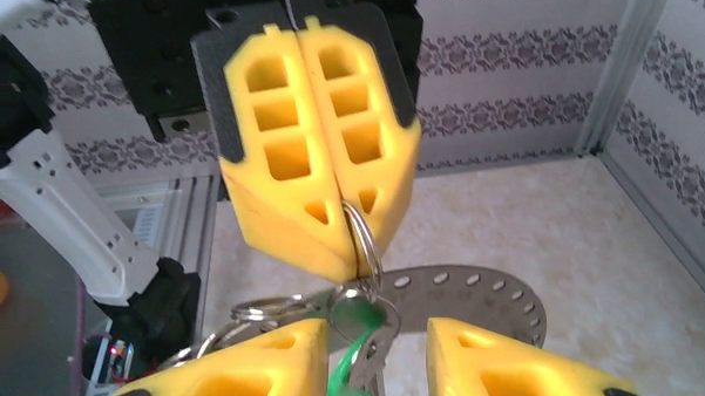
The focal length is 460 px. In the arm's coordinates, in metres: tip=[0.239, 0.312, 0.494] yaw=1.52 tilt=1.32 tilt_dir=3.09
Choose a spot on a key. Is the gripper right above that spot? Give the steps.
Key: pixel (365, 363)
Where the gripper would land: (377, 394)
Gap right in the picture: about -0.003 m
Gap up in the picture: about 0.005 m
Picture right, in the arm's axes = (cos(yaw), sin(yaw)) = (cos(1.52), sin(1.52)) = (0.051, 0.999)
Picture up, in the arm's axes = (-sin(yaw), cos(yaw)) = (-0.999, 0.051)
Move = gap right * picture right + gap up * picture up = -0.003 * (0.051, 0.999) + 0.005 * (-0.999, 0.051) = (-0.005, -0.003) m
New position = tip + move = (0.239, 0.312) + (-0.005, -0.003) = (0.234, 0.309) m
Distance to move = sqrt((-0.005)^2 + (-0.003)^2) = 0.006 m
Lined up (within 0.02 m)? 0.006 < 0.02, so yes
